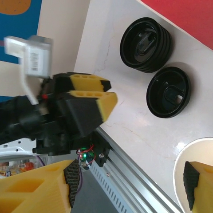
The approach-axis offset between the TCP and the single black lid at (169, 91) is 22.3 cm.
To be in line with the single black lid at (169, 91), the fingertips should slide 6.8 cm right.
